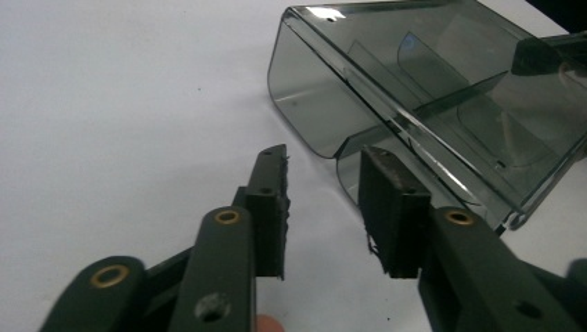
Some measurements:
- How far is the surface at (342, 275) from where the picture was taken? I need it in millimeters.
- The camera depth at the surface at (342, 275) is 121 millimetres.
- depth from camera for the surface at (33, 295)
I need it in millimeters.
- From the lens, the surface at (33, 295) is about 88 millimetres away.
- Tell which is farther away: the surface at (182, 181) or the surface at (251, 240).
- Of the surface at (182, 181) and the surface at (251, 240), the one farther from the camera is the surface at (182, 181).
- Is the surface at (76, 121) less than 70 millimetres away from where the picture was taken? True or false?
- False
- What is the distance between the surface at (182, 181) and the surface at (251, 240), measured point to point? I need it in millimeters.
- The segment joining the surface at (182, 181) and the surface at (251, 240) has a length of 73 millimetres.
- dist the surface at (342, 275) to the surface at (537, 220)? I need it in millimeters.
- The straight-line distance between the surface at (342, 275) and the surface at (537, 220) is 138 millimetres.
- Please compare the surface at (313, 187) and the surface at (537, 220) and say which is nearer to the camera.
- Depth-wise, of the surface at (313, 187) and the surface at (537, 220), the nearer is the surface at (313, 187).
